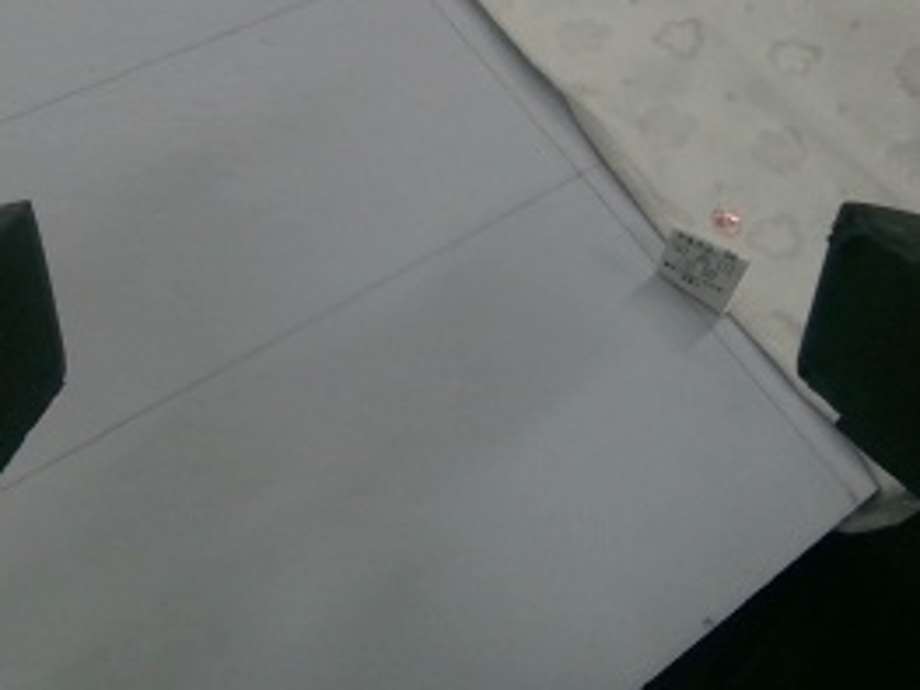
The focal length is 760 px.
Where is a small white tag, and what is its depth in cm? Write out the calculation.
Position in the image: (704, 267)
Edges: (666, 248), (733, 286)
Size in pixels = √((733 − 666)² + (286 − 248)²) = 77 px
Real size ≈ 1.8 cm
Depth = focal length × real size ÷ size in pixels = 760 × 1.8 ÷ 77 = 17.8 cm
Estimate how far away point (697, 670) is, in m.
0.16
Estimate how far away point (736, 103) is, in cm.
22.7
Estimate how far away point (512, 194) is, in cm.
20.8
